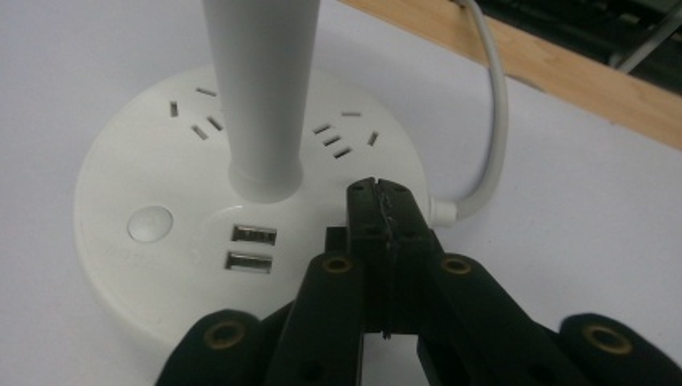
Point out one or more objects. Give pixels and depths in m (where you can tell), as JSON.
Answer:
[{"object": "round push button", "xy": [150, 222], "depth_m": 0.103}, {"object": "white cable", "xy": [501, 121]}]

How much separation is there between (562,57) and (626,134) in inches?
4.03

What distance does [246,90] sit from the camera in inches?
3.03

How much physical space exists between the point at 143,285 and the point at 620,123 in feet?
1.02

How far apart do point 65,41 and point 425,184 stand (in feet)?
0.62

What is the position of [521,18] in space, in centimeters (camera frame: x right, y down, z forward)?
(83.8, -80.5, 160.3)

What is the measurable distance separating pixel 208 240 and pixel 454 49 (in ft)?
0.78

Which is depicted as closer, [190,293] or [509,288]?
[190,293]

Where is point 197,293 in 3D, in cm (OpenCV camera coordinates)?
(-3.9, 2.8, 9.6)

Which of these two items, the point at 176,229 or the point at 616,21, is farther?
the point at 616,21

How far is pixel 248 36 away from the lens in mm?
65

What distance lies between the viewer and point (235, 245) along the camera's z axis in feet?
0.34

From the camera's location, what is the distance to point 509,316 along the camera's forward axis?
0.06 metres

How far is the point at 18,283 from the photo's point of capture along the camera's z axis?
115mm

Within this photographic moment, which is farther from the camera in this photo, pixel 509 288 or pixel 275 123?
pixel 509 288

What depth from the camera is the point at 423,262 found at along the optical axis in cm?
7.5

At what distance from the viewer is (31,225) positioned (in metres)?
0.12

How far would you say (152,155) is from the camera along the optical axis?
0.375 ft
